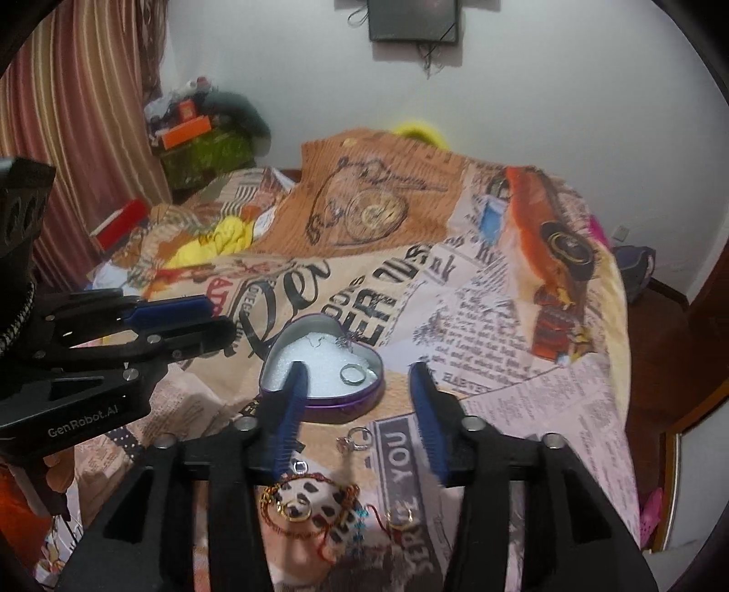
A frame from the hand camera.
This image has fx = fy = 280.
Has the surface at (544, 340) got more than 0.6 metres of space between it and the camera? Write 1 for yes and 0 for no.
0
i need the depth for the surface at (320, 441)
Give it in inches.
It's 7.9 inches away.
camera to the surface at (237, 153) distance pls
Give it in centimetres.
Close to 142.3 centimetres.
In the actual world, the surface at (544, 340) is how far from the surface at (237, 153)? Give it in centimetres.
Around 175.1 centimetres.
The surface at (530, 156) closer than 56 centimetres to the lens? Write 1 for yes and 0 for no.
0
